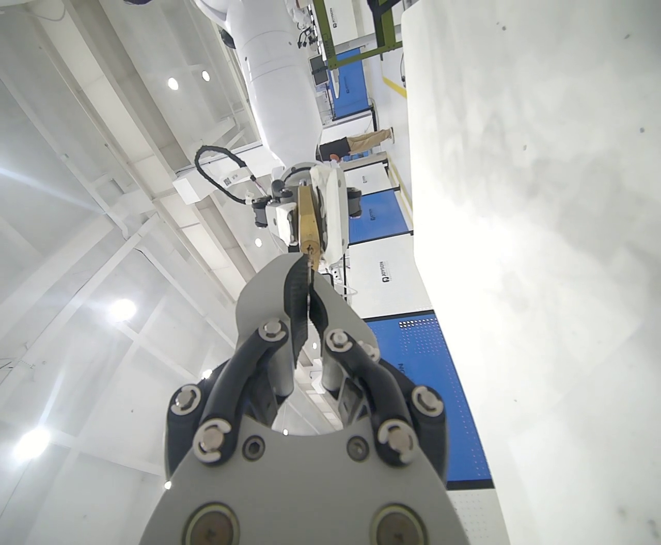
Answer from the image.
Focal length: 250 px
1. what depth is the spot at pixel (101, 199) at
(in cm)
Close to 276.7 cm.
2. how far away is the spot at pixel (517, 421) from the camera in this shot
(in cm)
Roughly 26.3 cm from the viewpoint.
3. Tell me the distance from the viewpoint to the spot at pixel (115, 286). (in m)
2.850 m.
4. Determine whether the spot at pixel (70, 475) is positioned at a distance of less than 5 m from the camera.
Yep.
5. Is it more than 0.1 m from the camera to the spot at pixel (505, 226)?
Yep.
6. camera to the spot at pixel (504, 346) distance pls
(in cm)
Maybe 27.5 cm.
